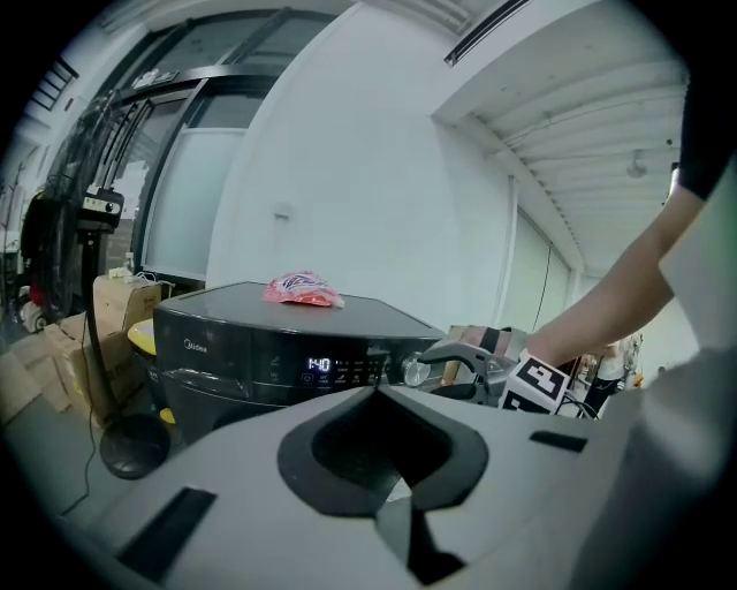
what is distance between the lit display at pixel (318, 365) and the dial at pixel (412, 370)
16.7 centimetres.
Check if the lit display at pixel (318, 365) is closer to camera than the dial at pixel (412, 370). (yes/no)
Yes.
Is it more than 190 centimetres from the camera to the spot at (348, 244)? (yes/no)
No.
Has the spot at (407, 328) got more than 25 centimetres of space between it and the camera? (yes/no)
Yes.
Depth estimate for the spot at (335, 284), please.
98.6 centimetres.
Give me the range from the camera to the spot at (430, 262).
116.2 centimetres.
